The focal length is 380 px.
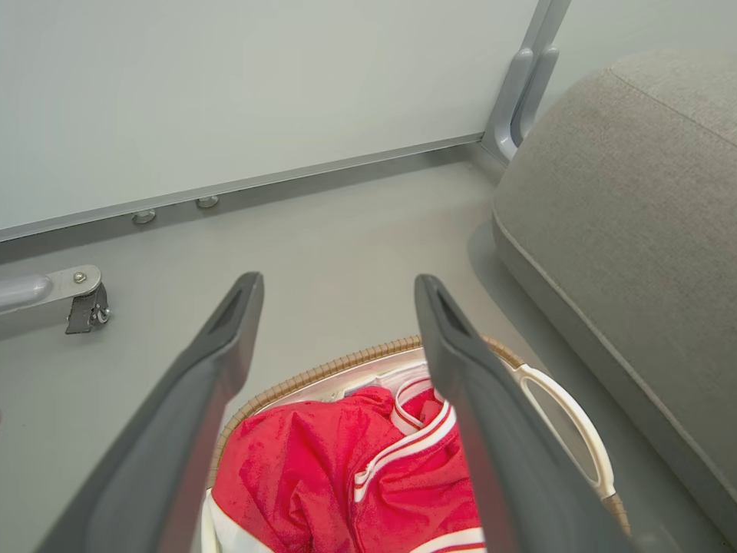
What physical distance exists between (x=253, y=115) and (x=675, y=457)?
646 millimetres

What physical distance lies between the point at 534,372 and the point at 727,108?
0.28 metres

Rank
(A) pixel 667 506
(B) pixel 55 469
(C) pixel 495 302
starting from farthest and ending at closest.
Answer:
(C) pixel 495 302 > (A) pixel 667 506 > (B) pixel 55 469

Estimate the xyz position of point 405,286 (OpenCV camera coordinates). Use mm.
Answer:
(57, 14, 585)

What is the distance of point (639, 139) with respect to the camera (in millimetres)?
362

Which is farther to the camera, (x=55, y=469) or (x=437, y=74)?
(x=437, y=74)

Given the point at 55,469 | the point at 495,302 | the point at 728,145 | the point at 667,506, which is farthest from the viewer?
the point at 495,302

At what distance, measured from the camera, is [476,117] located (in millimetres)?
721

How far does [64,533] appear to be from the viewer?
45mm

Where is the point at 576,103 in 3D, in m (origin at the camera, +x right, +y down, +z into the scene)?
(0.224, -0.188, 0.414)

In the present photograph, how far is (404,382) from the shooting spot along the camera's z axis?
37.4 centimetres

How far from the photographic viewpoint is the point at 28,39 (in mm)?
322

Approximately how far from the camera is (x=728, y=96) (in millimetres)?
340

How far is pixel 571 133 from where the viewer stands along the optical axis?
414mm

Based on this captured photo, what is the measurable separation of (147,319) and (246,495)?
1.140ft

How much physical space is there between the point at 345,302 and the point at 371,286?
0.05 m

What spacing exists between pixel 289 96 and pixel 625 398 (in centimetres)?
56.6

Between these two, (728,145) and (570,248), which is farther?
(570,248)

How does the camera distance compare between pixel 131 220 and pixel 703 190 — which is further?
pixel 131 220

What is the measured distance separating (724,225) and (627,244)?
76 millimetres

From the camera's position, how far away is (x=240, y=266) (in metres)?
0.57

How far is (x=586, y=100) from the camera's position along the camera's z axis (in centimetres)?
40.6

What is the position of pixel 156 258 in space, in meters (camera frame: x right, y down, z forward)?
(-0.334, -0.028, 0.554)
